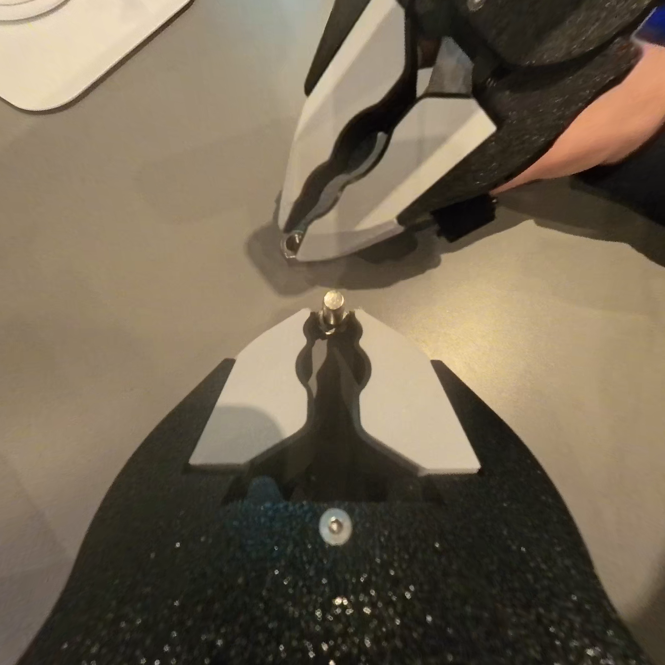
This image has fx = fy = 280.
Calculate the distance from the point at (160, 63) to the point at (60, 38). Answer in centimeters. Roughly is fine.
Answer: Approximately 7 cm
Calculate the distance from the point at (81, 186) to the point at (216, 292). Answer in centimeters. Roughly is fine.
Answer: Approximately 11 cm
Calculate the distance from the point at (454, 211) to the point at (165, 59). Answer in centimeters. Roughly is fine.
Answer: Approximately 23 cm
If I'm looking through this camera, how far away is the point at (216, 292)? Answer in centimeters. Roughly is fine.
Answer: Approximately 16 cm
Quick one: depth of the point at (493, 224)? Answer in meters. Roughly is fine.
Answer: Approximately 0.17 m
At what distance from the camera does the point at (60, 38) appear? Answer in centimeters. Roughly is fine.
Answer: Approximately 20 cm
